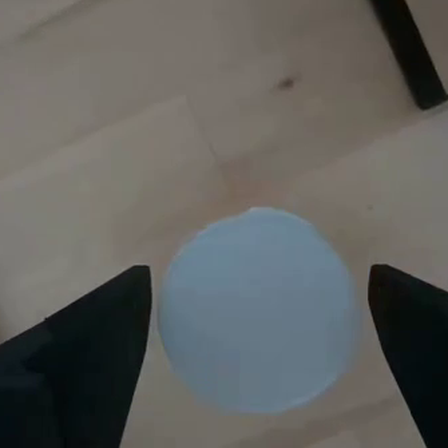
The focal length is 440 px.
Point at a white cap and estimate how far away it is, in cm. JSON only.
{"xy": [256, 306], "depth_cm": 9.0}
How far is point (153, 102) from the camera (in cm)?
15.7
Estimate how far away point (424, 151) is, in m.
0.154
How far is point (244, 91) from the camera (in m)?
0.156
